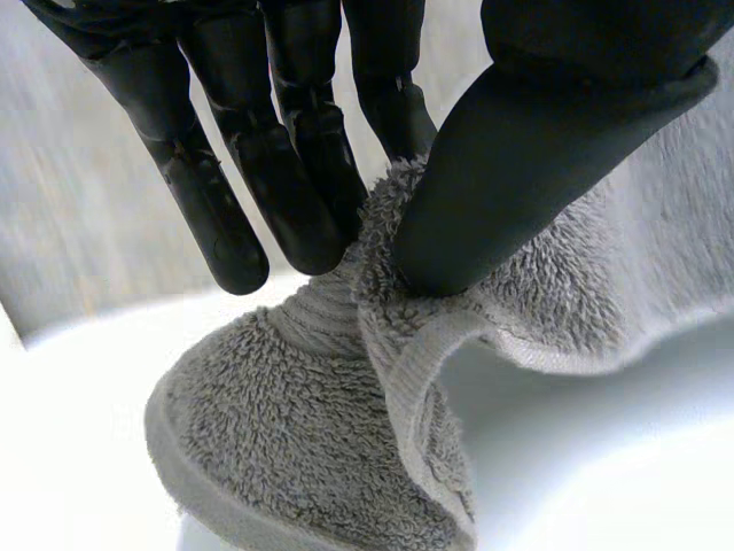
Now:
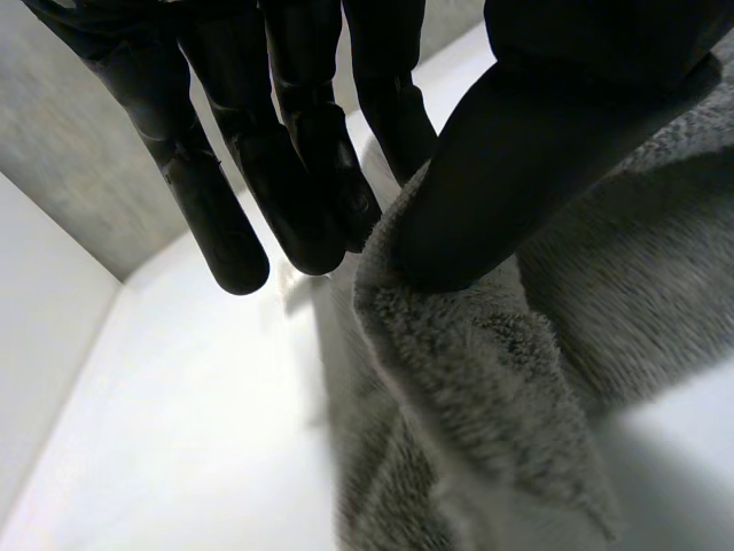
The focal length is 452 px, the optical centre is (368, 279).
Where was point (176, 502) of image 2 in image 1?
out of view
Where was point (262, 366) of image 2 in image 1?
out of view
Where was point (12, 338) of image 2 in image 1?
out of view
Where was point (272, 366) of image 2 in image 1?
out of view
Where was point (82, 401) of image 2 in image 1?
out of view
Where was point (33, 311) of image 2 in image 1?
out of view
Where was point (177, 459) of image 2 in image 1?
out of view
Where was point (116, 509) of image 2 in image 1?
out of view
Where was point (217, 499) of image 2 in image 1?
out of view
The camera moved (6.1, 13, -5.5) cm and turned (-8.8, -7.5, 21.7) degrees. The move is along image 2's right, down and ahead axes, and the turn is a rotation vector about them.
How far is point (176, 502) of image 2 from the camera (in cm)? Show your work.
Match in image 1: out of view, so can't triangulate
Depth ≈ 23.3 cm
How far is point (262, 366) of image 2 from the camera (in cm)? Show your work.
Match in image 1: out of view, so can't triangulate
Depth ≈ 27.8 cm
